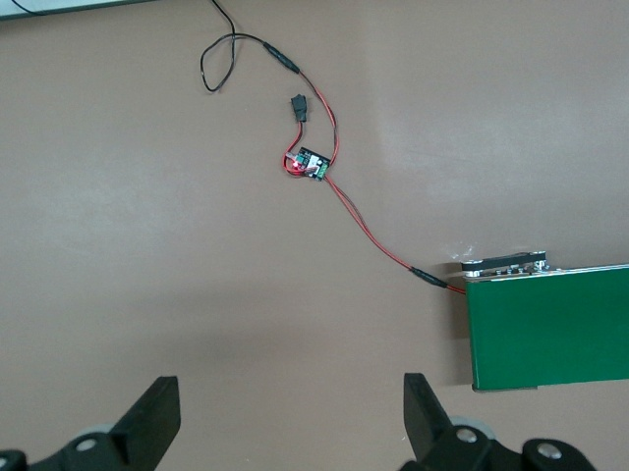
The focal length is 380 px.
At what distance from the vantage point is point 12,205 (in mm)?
610

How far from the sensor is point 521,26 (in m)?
0.55

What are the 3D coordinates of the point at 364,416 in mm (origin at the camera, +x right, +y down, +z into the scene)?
(73, 277, 593)

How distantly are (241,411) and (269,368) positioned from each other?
87 millimetres

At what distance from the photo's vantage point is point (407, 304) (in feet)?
1.90

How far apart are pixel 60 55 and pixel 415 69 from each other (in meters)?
0.55

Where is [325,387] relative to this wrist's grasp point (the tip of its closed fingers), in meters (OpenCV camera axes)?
(0.023, 0.168, 0.429)

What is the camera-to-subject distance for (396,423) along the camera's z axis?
591 millimetres

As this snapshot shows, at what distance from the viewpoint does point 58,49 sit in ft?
1.94

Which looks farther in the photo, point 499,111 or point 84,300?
point 84,300

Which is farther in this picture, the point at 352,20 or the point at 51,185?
the point at 51,185

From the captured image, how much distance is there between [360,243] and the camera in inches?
22.74

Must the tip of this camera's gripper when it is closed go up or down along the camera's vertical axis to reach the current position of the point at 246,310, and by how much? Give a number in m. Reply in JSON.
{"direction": "down", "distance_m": 0.048}

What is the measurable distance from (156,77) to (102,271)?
318 mm

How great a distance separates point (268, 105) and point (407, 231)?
0.28 metres

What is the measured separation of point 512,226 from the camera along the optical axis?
562 millimetres

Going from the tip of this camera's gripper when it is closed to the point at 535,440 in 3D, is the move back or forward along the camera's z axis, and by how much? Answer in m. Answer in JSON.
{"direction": "back", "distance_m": 0.063}

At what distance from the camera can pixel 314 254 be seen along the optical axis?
583 millimetres

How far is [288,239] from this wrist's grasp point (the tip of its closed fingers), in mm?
426

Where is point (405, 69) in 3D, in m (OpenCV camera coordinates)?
(0.130, -0.252, 0.559)

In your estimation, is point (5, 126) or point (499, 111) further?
point (5, 126)

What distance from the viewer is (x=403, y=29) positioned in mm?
556

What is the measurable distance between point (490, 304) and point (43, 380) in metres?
0.71

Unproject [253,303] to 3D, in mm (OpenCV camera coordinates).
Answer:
(-100, 99, 593)

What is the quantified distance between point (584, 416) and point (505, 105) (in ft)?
1.59
